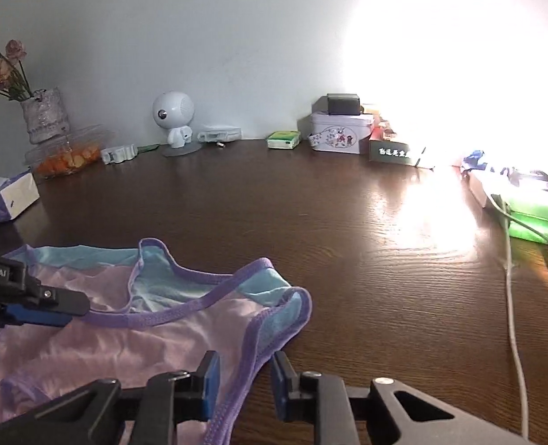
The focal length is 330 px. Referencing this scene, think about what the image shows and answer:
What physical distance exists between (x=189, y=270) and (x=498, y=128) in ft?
1.839

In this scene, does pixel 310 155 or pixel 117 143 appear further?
pixel 117 143

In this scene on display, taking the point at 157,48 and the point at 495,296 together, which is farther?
the point at 157,48

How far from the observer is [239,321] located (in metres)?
0.223

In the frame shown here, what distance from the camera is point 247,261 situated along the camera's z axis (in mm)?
298

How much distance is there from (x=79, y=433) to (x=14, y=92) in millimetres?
1062

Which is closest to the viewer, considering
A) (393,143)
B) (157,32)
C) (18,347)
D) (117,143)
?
(18,347)

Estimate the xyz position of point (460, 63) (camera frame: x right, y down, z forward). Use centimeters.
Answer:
(32.0, -28.7, 45.6)

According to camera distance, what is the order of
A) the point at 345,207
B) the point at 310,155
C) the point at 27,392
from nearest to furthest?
the point at 27,392 < the point at 345,207 < the point at 310,155

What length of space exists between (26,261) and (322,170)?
434 millimetres

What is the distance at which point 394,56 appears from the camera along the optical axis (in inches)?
19.80

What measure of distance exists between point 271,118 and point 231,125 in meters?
0.094

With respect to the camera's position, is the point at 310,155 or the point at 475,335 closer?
the point at 475,335

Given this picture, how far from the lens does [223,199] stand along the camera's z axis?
42.3 centimetres

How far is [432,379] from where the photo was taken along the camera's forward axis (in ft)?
0.561

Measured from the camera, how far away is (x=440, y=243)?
298 millimetres

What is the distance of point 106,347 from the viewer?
210mm

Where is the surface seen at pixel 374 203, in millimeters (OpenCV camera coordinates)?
(118, -26, 380)

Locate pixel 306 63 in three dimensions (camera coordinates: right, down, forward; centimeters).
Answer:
(6.5, -30.2, 57.2)

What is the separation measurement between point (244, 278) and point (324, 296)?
64 mm

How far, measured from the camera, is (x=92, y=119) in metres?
0.819

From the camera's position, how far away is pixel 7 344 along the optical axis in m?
0.217

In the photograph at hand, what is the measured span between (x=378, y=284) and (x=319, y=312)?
5.9cm
